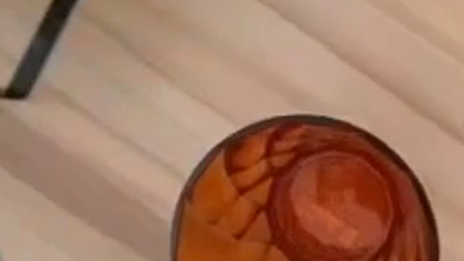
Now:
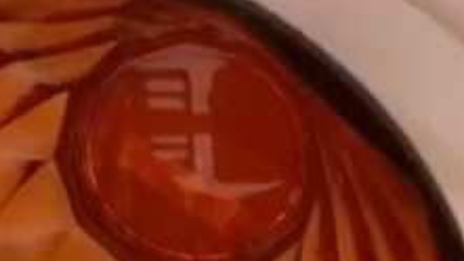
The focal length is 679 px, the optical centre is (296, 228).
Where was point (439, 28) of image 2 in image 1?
out of view
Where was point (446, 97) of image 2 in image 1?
out of view
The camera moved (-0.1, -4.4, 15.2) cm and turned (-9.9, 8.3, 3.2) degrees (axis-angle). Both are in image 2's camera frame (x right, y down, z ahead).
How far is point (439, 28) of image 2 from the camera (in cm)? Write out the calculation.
In image 1: out of view, so can't triangulate
Depth ≈ 16.5 cm
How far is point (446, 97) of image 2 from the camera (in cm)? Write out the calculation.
In image 1: out of view, so can't triangulate
Depth ≈ 17.1 cm
